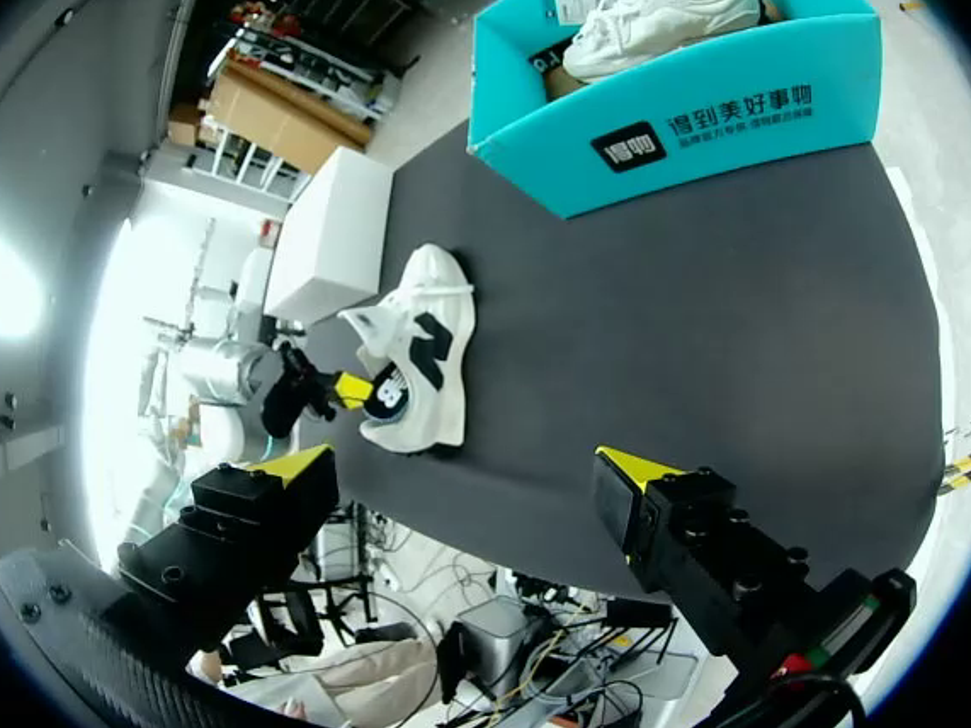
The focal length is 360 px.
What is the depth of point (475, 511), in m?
0.411
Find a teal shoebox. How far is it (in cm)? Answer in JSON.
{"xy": [662, 104], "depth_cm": 20.6}
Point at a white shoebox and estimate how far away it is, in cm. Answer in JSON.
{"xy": [325, 269], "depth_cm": 60.6}
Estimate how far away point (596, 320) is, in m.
0.351
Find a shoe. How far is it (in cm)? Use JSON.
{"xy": [417, 332], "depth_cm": 44.4}
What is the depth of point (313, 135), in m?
2.881
